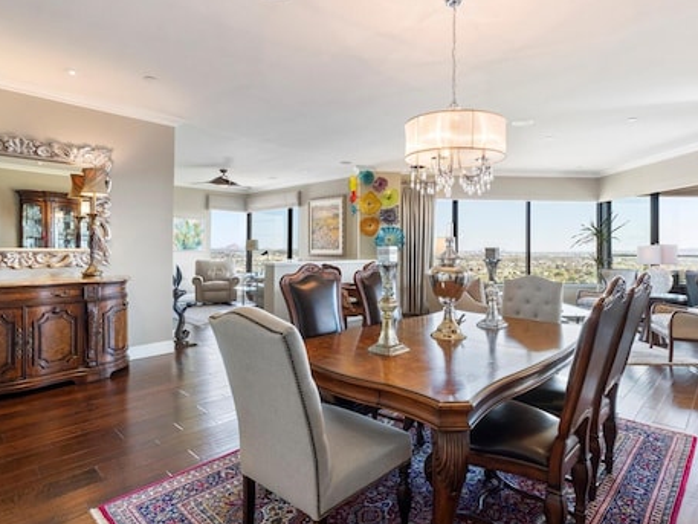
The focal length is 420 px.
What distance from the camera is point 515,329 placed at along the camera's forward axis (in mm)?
2561

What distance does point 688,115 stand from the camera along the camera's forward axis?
4143 millimetres

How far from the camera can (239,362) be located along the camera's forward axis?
150 centimetres

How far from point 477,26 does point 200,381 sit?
3508 millimetres

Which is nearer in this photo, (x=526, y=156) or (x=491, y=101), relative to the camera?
(x=491, y=101)

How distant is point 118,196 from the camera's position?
4.20m

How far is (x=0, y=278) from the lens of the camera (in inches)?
141

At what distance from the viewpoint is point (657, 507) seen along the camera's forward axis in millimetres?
1986

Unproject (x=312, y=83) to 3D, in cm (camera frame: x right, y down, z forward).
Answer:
(-30, -149, 340)

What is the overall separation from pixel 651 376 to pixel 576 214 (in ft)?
13.8

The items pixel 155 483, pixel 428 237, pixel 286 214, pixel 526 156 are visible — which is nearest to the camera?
pixel 155 483

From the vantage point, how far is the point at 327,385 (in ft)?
5.77

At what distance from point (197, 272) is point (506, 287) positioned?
7122 mm

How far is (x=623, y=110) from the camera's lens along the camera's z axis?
158 inches

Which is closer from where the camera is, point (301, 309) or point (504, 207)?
point (301, 309)

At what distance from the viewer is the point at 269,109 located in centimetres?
409

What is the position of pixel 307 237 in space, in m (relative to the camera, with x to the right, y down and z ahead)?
(-0.83, -0.51, 8.41)

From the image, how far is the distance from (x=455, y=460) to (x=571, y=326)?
171 centimetres

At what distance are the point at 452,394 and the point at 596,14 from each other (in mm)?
2328

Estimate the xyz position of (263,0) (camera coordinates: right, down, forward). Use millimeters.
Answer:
(-470, -1440, 2237)

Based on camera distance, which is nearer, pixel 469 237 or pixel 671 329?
pixel 671 329

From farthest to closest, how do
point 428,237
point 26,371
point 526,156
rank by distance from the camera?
1. point 428,237
2. point 526,156
3. point 26,371

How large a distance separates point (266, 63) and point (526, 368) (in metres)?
2.68
